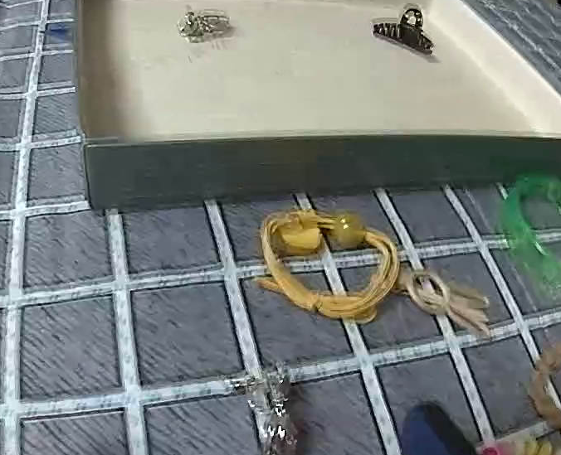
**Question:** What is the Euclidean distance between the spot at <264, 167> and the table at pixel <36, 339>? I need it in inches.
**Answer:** 4.2

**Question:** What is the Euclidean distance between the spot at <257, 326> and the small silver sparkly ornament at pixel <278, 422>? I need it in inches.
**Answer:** 1.4

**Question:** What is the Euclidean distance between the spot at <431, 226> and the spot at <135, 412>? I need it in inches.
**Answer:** 5.9

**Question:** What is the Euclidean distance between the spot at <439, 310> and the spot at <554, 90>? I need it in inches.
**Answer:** 8.1

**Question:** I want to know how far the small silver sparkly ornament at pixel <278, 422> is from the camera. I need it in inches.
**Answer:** 6.0

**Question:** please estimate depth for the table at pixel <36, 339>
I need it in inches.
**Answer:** 6.0

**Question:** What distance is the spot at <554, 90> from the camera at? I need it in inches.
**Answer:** 11.8

